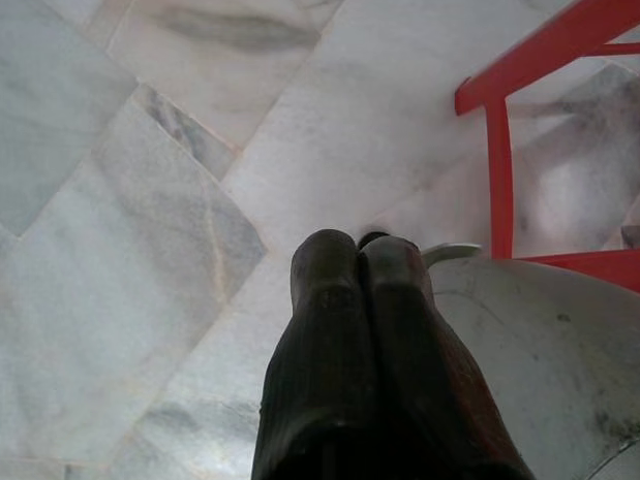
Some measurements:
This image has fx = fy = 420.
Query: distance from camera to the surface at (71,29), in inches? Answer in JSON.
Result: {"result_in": 26.3}
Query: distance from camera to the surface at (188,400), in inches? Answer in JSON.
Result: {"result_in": 25.7}
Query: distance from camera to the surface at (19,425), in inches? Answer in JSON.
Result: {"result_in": 26.1}
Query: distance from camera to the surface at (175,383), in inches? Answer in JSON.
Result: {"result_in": 25.8}
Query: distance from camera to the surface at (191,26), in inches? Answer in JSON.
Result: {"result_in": 25.8}
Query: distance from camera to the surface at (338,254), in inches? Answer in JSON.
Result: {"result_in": 3.3}
